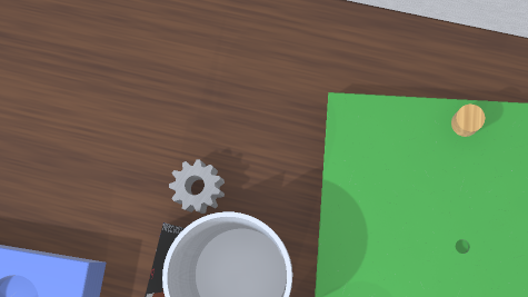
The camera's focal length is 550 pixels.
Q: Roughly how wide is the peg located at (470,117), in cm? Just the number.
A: 1.6
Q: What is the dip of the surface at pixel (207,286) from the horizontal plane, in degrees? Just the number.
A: 0
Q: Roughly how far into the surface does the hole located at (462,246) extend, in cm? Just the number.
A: 0.4
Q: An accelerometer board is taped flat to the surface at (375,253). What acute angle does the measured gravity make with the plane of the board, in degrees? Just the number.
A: 90
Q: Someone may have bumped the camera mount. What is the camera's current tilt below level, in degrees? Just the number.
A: 77
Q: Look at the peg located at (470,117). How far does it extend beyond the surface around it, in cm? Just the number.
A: 1.2
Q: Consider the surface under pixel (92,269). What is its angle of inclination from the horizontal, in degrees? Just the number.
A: 89
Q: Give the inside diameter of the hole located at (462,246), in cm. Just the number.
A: 0.8
